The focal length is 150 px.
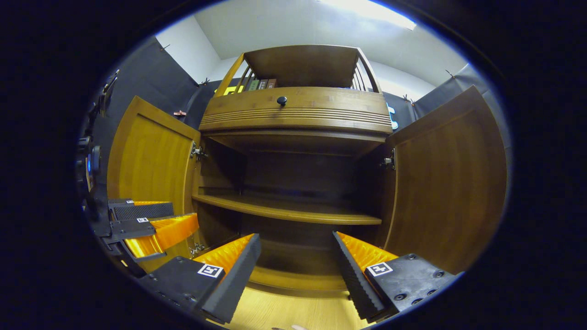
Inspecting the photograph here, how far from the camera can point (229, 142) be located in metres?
0.512

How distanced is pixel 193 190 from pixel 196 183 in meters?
0.032

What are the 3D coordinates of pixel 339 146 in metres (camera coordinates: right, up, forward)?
(0.144, 0.080, 0.445)

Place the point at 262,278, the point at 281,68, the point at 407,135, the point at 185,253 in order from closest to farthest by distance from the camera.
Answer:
the point at 407,135 < the point at 185,253 < the point at 262,278 < the point at 281,68

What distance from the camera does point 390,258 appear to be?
71 mm

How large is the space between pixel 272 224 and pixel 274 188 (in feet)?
0.720

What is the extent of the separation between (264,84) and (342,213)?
0.791 meters

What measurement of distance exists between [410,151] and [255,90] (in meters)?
0.455

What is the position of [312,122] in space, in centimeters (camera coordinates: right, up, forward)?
(4.5, 12.8, 33.7)

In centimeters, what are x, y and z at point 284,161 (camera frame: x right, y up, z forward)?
(-4.9, 4.1, 73.8)

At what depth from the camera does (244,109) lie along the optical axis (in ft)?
1.234

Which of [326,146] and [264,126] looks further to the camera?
[326,146]

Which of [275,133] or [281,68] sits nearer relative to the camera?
[275,133]

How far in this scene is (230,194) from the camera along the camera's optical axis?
61.5 centimetres

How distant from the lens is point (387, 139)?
12.14 inches

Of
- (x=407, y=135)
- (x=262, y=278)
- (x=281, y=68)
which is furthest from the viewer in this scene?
(x=281, y=68)

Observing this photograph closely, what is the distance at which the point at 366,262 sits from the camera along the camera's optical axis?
7.5 cm

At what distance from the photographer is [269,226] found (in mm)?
707

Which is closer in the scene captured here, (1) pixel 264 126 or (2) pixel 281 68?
(1) pixel 264 126

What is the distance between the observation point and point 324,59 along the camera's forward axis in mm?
540

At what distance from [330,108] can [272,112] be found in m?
0.152

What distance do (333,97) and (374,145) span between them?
194 mm

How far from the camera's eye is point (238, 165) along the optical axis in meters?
0.690
